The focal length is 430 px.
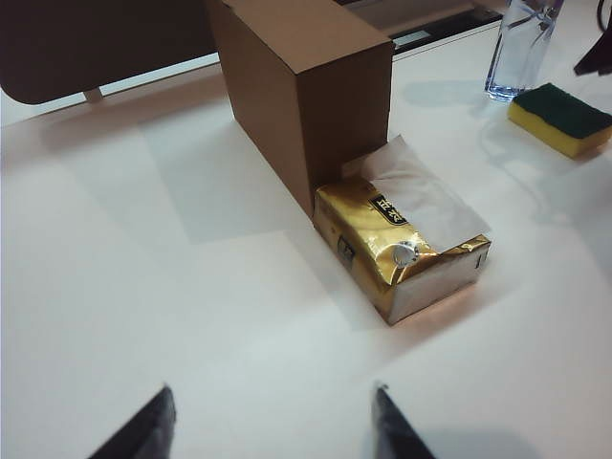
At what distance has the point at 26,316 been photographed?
0.40 metres

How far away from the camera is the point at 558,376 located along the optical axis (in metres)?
0.34

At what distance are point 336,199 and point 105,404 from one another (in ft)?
0.83

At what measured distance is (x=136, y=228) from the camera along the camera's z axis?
1.552 ft

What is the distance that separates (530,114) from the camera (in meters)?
0.53

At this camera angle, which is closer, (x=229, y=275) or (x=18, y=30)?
(x=229, y=275)

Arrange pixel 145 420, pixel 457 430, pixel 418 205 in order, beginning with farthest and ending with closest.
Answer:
pixel 418 205 → pixel 457 430 → pixel 145 420

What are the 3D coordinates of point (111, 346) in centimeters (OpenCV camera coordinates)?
(-17.5, 10.0, 37.7)

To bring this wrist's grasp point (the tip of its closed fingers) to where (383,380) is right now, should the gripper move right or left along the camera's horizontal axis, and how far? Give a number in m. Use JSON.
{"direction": "right", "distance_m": 0.064}

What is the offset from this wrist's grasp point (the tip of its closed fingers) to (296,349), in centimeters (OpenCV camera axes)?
(-0.5, 6.2, 27.0)

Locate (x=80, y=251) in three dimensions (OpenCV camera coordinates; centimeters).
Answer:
(-24.3, 2.2, 45.4)

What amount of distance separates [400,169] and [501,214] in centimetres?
12.8

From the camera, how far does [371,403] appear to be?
33.2cm

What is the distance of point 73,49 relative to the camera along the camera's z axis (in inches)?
22.99

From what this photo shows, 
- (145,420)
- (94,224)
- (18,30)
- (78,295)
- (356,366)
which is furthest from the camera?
(18,30)

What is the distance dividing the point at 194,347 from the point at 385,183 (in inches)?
8.77

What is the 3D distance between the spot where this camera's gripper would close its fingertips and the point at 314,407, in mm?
255

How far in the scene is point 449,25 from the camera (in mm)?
776

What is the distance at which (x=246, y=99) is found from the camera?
0.50 metres

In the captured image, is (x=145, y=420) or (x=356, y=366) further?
(x=356, y=366)

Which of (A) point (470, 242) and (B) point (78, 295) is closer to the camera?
(A) point (470, 242)

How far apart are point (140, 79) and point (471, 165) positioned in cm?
52.8

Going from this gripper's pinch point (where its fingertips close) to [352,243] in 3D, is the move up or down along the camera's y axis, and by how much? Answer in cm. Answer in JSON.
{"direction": "up", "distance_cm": 2.7}

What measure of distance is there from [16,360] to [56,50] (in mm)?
414

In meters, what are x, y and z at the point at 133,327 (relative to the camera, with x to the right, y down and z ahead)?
(-0.161, 0.086, 0.388)

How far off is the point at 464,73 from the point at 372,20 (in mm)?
203

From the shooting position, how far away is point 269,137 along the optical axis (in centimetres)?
48.1
